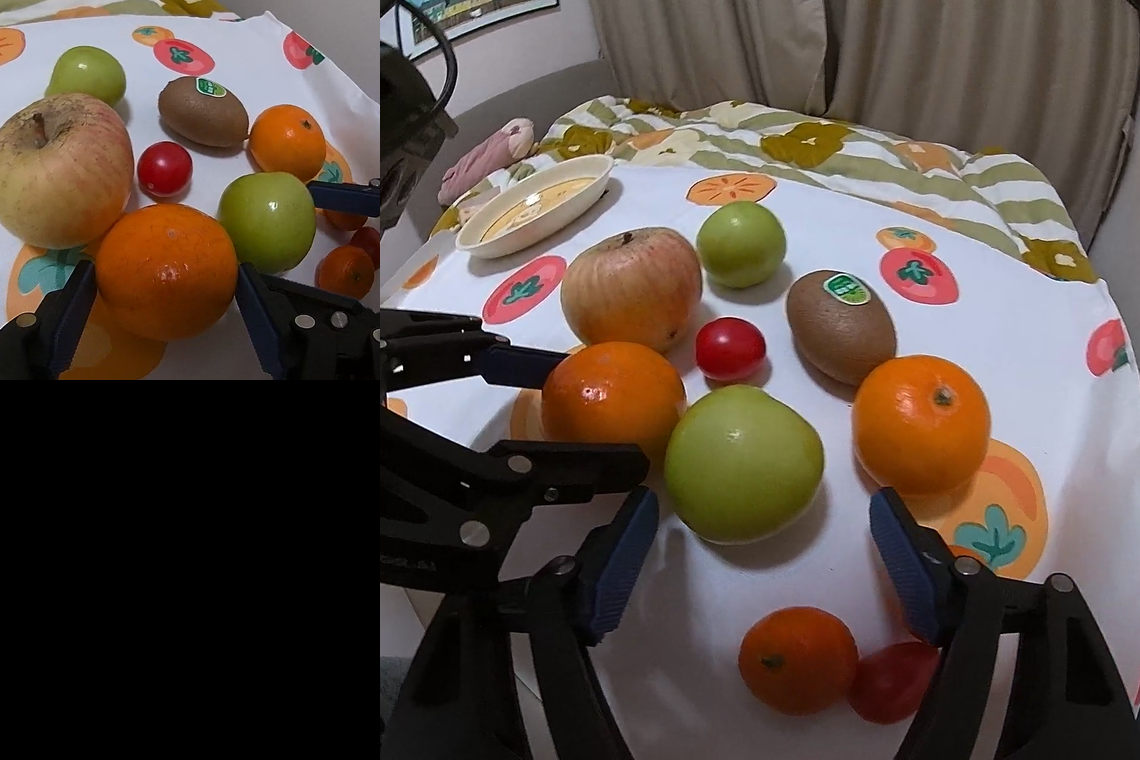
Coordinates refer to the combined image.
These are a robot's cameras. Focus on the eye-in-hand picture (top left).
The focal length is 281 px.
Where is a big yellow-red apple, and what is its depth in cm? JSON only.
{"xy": [59, 170], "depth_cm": 9.5}
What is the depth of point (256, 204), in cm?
12.3
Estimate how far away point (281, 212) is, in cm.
12.0
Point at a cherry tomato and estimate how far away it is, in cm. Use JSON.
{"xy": [163, 169], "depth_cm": 14.9}
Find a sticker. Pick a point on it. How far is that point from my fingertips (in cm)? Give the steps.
Where the fingertips would meet: at (166, 267), depth ≈ 13.1 cm
Sticker: at (211, 86), depth ≈ 16.9 cm
Ahead = object depth - fingertip depth = 16.9 - 13.1 = 3.8 cm
Right of the fingertips ≈ 2.9 cm
Down from the fingertips ≈ -10.4 cm
Total distance = sqrt(ahead^2 + right^2 + down^2) = sqrt(3.8^2 + 2.9^2 + (-10.4)^2) = 11.4 cm
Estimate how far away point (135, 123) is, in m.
0.189
